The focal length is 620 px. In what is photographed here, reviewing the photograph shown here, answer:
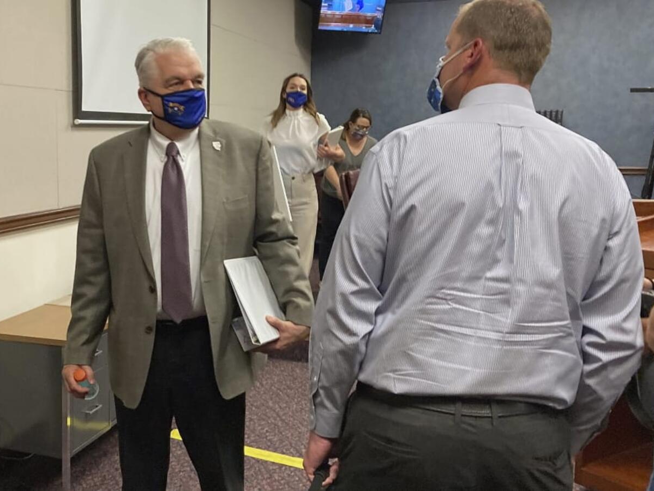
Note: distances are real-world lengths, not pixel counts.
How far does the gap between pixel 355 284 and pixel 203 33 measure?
3664 millimetres

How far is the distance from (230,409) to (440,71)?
1003mm

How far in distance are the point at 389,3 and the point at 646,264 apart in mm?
5325

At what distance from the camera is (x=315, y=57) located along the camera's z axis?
7083 mm

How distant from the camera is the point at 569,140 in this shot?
1.08m

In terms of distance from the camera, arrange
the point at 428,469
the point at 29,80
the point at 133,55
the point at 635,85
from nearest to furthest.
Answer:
1. the point at 428,469
2. the point at 29,80
3. the point at 133,55
4. the point at 635,85

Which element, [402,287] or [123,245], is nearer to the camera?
[402,287]

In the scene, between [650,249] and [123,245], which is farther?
[650,249]

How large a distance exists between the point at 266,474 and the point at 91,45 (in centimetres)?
213

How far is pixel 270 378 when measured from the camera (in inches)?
131

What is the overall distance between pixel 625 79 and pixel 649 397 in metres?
5.54

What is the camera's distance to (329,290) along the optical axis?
115cm

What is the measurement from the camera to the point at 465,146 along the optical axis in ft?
3.47

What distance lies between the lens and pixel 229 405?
1631mm

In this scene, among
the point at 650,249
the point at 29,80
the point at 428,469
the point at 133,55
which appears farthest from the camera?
the point at 133,55

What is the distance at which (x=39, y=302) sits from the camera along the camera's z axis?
9.15 feet

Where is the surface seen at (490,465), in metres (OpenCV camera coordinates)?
(0.27, 0.36, 1.01)

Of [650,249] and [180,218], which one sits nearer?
[180,218]

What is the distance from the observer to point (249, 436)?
2716mm

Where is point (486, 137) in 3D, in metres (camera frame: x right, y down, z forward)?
(0.27, -0.18, 1.06)

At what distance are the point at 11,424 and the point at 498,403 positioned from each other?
6.80ft

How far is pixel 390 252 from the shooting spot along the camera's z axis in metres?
1.11

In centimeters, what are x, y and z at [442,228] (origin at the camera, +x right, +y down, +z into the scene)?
(20, -3, 104)
